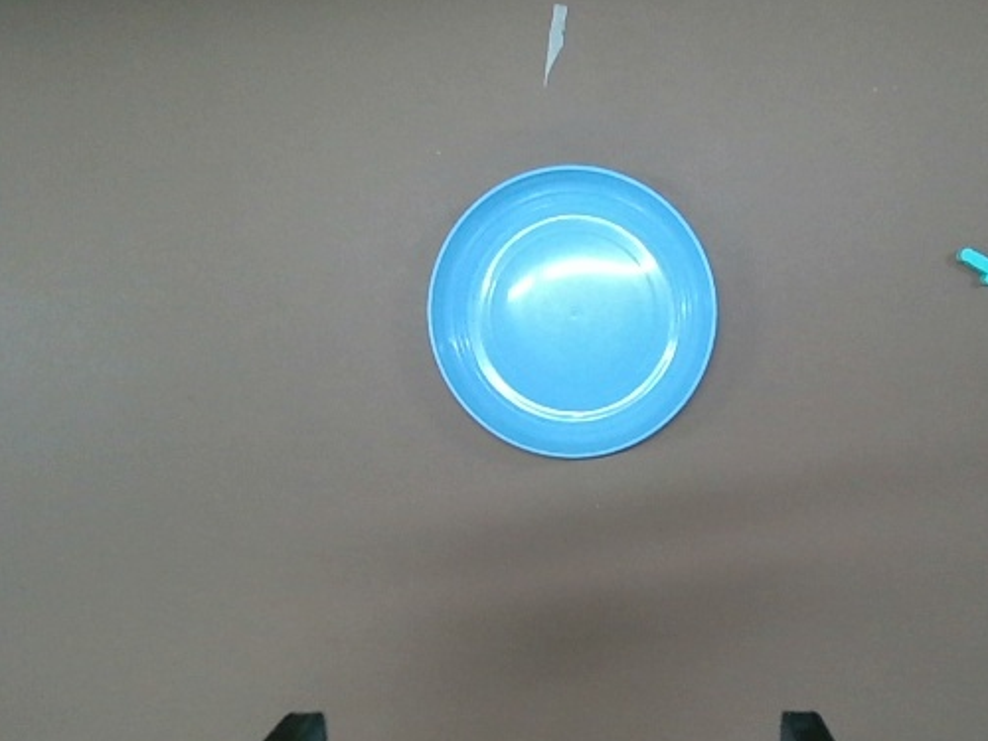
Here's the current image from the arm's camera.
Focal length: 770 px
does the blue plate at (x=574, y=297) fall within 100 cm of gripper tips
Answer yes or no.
Yes.
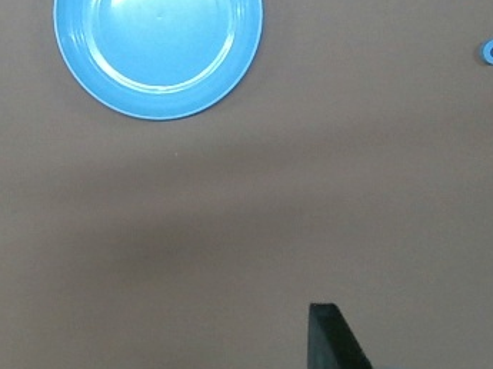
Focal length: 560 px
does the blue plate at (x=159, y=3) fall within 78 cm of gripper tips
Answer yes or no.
Yes.
